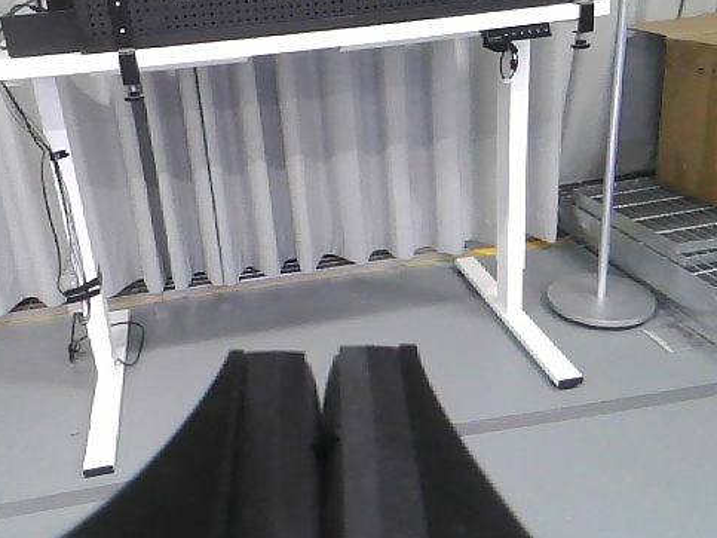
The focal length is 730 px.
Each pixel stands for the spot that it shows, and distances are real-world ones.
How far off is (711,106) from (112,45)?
1573 mm

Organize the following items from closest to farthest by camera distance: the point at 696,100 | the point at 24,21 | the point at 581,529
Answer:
1. the point at 24,21
2. the point at 581,529
3. the point at 696,100

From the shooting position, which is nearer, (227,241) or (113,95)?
(113,95)

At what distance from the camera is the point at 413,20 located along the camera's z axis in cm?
132.8

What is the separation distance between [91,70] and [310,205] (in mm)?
1015

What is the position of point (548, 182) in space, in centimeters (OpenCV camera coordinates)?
(58.5, -27.0, 227.4)

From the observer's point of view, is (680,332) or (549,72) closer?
(680,332)

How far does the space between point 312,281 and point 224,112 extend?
22.80 inches

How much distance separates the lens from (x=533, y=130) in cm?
222.2

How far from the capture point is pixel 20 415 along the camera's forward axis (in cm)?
167.0

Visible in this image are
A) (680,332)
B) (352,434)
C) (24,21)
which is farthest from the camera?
(680,332)

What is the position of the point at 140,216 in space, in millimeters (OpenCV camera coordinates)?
(-615, -148, 2026)

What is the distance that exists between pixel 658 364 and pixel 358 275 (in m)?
0.862

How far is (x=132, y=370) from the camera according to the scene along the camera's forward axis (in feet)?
6.018

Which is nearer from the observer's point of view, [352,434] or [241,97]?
[352,434]

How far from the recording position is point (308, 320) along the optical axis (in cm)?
201.2

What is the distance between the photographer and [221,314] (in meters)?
2.070

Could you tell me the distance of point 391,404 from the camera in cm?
10.4

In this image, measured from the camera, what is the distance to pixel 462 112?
2.150 m

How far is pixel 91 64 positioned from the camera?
3.947ft

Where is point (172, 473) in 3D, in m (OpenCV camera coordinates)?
(-0.022, 0.024, 0.088)

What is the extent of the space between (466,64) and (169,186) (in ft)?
3.033

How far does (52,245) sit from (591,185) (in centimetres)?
166.9
